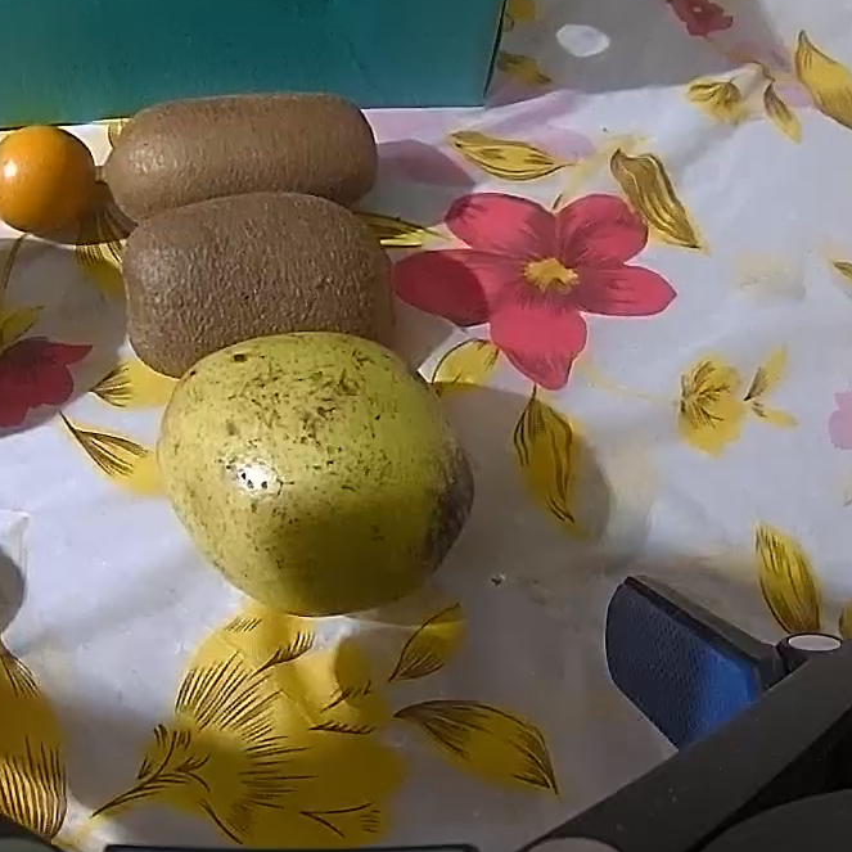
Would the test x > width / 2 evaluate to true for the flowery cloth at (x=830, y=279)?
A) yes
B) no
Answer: A) yes
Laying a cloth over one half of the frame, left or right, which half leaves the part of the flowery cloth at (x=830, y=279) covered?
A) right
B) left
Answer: A) right
